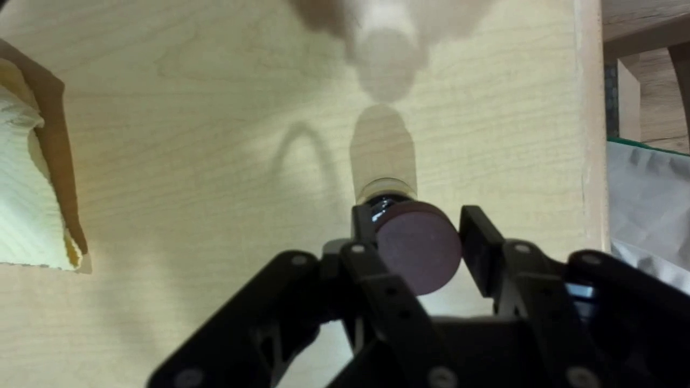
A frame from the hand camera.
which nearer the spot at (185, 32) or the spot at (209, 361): The spot at (209, 361)
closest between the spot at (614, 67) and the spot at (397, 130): The spot at (397, 130)
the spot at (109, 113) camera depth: 12.0 inches
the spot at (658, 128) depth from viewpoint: 40.8 inches
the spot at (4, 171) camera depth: 11.1 inches
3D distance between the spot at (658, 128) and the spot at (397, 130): 42.6 inches
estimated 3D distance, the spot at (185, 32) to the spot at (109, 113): 3.4 inches
